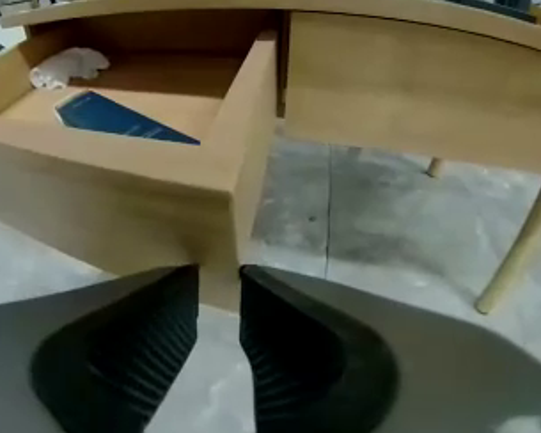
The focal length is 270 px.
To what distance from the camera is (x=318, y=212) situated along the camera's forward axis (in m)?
0.797

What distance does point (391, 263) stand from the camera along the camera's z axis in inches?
28.00

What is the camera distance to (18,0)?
0.775 metres

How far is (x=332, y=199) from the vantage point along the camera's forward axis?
828 mm

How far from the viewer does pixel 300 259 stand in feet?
2.299

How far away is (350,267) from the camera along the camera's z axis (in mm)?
700

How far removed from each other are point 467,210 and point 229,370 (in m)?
0.828

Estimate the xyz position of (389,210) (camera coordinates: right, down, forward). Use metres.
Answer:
(0.360, -0.007, 0.818)

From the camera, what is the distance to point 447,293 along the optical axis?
0.661m

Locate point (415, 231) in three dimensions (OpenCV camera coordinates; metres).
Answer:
(0.418, 0.059, 0.773)

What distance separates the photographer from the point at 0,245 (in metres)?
0.533

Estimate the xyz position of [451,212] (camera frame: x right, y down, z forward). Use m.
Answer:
(0.575, 0.014, 0.819)

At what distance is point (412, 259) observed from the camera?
719 millimetres
